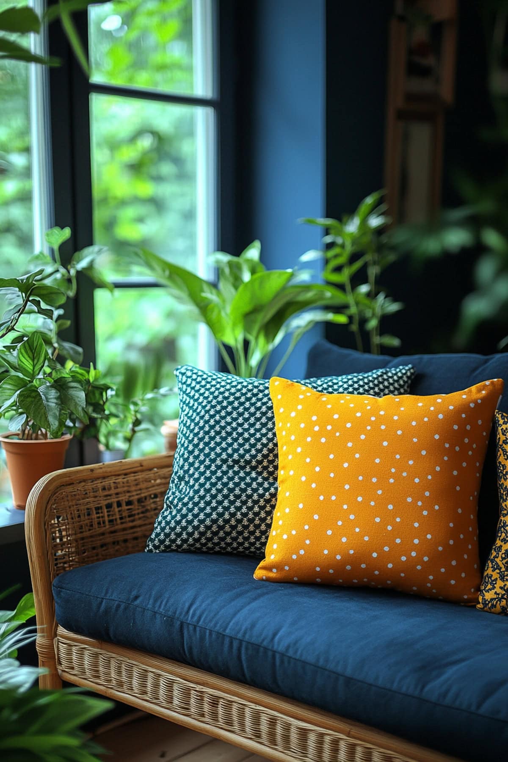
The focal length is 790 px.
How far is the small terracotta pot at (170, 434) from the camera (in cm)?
208.4
